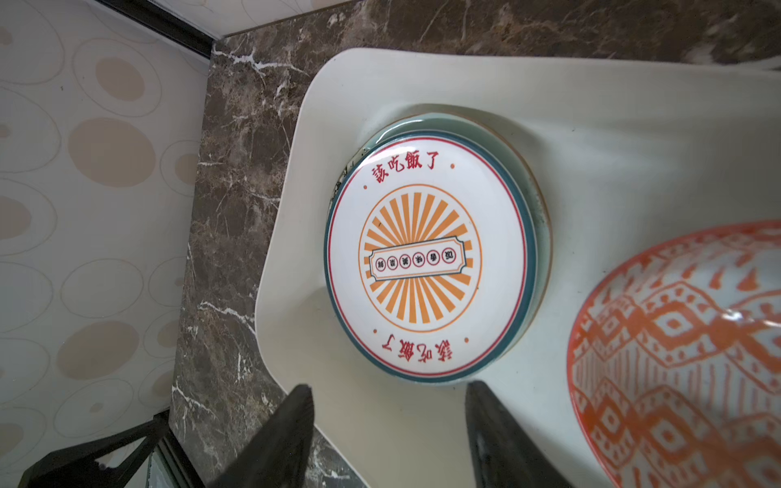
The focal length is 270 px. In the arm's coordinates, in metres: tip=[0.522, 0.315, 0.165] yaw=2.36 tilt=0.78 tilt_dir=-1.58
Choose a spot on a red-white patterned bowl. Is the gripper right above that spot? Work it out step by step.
Red-white patterned bowl: pixel (673, 354)
Going straight down, the gripper lands at: (481, 328)
Offset right in the picture ~ 0.093 m
Offset up in the picture ~ 0.002 m
Picture right, in the arm's axes = (cos(yaw), sin(yaw)) = (cos(2.36), sin(2.36)) = (-0.710, 0.704)
Picture up, in the arm's axes = (-sin(yaw), cos(yaw)) = (-0.704, -0.710)
Move = offset right * picture right + offset up * picture up = 0.093 * (-0.710, 0.704) + 0.002 * (-0.704, -0.710) = (-0.067, 0.064) m
New position = tip + move = (0.522, 0.315) + (-0.067, 0.064) = (0.455, 0.379) m
Length of the move = sqrt((-0.067)**2 + 0.064**2) = 0.093 m
Lined up (within 0.02 m)? 0.093 >= 0.02, so no
